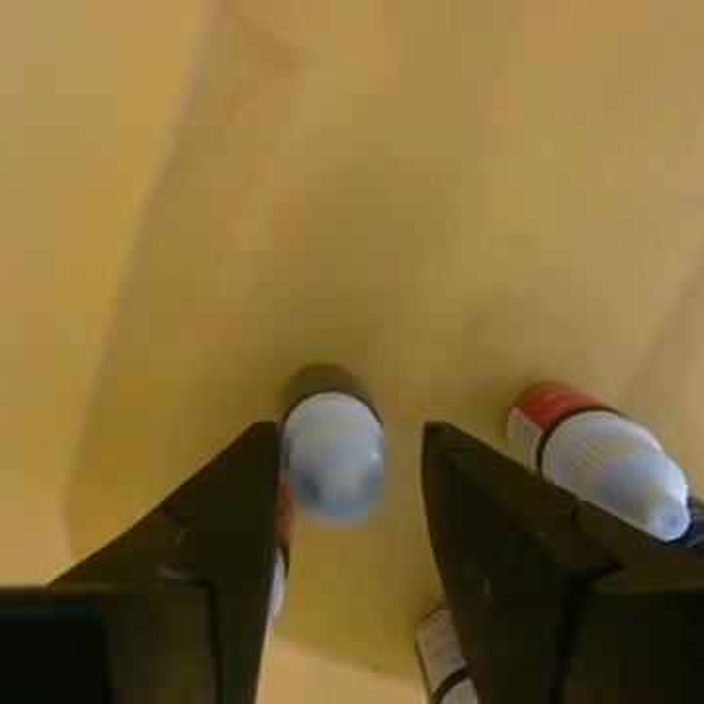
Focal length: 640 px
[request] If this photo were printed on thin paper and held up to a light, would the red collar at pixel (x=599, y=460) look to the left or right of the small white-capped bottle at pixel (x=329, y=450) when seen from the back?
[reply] Left
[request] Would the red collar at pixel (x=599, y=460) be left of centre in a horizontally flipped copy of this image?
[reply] Yes
